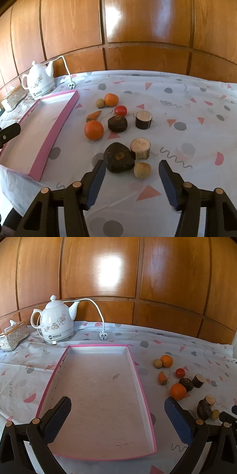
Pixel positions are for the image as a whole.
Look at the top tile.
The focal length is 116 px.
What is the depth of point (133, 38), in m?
0.37
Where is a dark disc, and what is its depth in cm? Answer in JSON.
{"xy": [117, 123], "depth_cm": 22.8}
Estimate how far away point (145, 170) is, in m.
0.15
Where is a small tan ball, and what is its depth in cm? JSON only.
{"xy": [142, 170], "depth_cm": 15.5}
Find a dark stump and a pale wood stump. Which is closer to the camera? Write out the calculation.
Dark stump: at (144, 119), depth ≈ 23.0 cm
Pale wood stump: at (141, 148), depth ≈ 17.9 cm
Compare the depths: 17.9 < 23.0
Answer: pale wood stump
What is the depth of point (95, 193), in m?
0.08
